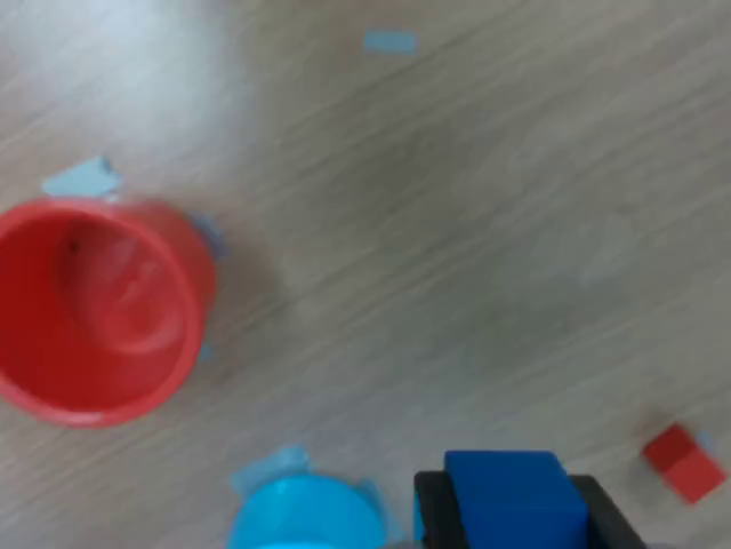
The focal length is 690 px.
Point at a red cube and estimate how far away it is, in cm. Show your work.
Location: (674, 452)
Endpoints: (666, 481), (701, 447)
Span in pixels = sqrt((701 - 666)^2 + (481 - 447)^2) = 49 px
Physical span ≈ 2.4 cm
Distance from the camera = focal length * physical span / span in pixels = 690 * 2.4 / 49 = 33.8 cm
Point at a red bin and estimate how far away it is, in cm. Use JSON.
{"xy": [107, 283], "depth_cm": 34.0}
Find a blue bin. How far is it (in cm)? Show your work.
Location: (298, 511)
Endpoints: (241, 511), (379, 511)
Span in pixels = 379 - 241 = 138 px
Physical span ≈ 7.3 cm
Distance from the camera = focal length * physical span / span in pixels = 690 * 7.3 / 138 = 36.5 cm
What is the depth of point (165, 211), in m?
0.318
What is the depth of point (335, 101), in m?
0.326
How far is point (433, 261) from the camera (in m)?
0.346
